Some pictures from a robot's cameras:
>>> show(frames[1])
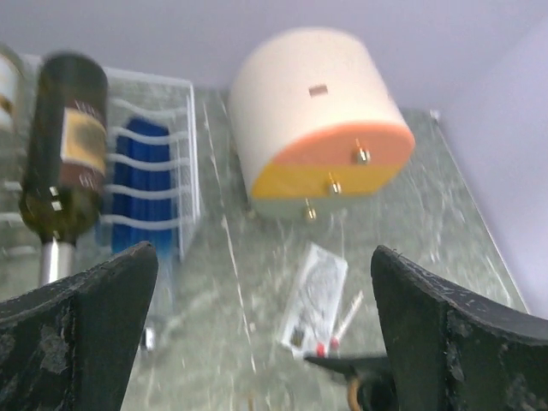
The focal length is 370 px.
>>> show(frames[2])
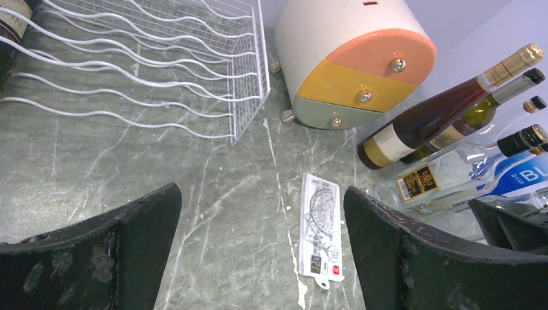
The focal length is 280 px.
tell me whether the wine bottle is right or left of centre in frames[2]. right
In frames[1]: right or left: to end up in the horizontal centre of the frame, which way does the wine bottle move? right
